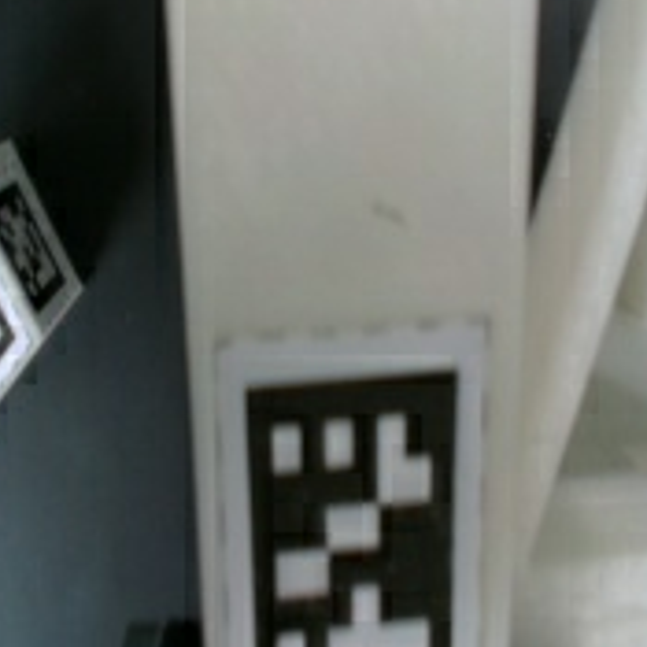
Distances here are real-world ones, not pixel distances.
The direct distance between pixel (97, 489) and pixel (86, 227) works out to 2 inches.
Along the camera's viewing axis, pixel (127, 519) is 7 inches out.
Along the camera's viewing axis, pixel (164, 27) is 6 inches out.
Measured in 3D, the distance from pixel (127, 519) to pixel (64, 127) is 3 inches.
The distance from the camera to pixel (97, 489) comes out to 7 inches.
Pixel (160, 20) is at a depth of 6 inches.
The estimated depth of pixel (86, 227) from the camera is 7 inches.
